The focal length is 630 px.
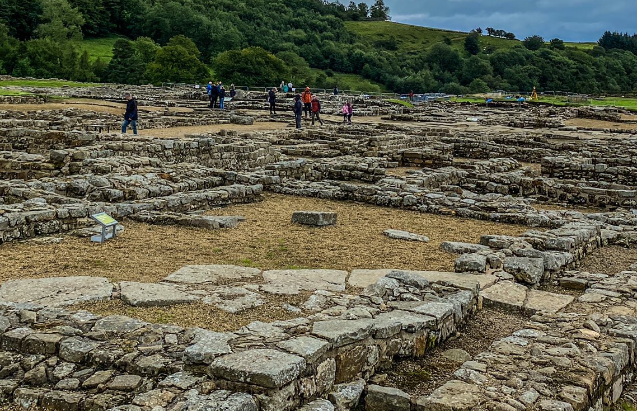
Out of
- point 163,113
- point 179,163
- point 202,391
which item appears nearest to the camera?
point 202,391

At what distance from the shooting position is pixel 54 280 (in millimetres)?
7148

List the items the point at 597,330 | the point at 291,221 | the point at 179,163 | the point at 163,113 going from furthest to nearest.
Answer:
the point at 163,113
the point at 179,163
the point at 291,221
the point at 597,330

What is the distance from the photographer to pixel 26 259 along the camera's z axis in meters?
8.20

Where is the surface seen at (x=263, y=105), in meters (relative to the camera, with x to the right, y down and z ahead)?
(-4.03, -7.27, 45.27)

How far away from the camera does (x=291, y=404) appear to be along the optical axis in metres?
4.70

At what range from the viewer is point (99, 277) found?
7447 mm

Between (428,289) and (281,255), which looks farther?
(281,255)

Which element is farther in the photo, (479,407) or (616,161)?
(616,161)

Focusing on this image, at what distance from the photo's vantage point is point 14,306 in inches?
226

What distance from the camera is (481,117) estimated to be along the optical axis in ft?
147

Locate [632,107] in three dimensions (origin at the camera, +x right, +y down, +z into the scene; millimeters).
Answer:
(27796, -8908, 58702)

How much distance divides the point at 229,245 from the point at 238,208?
3109 millimetres

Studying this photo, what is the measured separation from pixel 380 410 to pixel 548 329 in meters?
2.22

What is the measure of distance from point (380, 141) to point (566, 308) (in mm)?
17344

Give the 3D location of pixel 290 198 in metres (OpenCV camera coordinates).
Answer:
(-0.65, -0.18, 14.33)

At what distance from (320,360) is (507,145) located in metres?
22.9

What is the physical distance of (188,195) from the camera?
480 inches

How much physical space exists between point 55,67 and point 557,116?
55019 millimetres

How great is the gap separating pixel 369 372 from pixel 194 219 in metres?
5.88

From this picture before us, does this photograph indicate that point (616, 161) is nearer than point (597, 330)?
No

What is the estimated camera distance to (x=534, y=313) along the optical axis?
7.31 meters

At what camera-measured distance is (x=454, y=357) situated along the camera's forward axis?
20.1 feet
